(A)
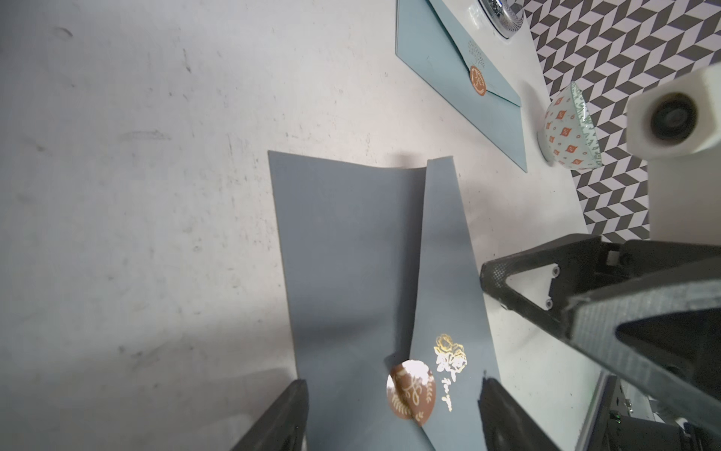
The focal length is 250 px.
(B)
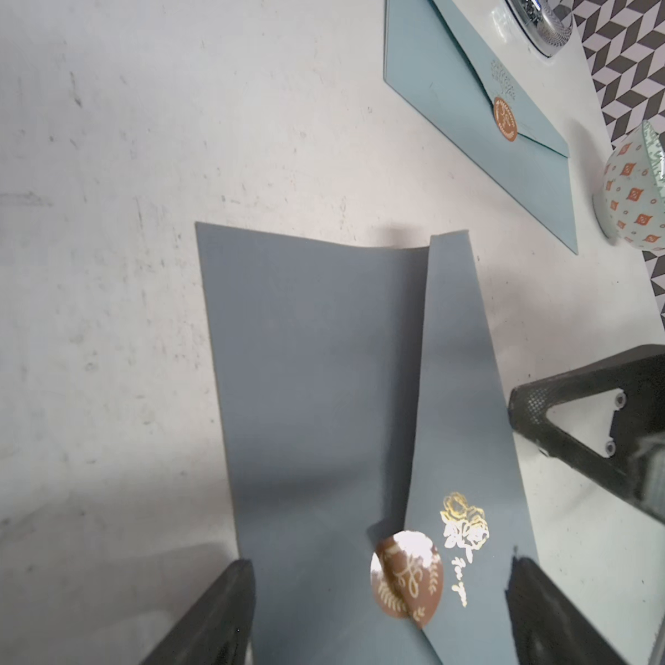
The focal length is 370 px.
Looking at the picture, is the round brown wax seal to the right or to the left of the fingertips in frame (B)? right
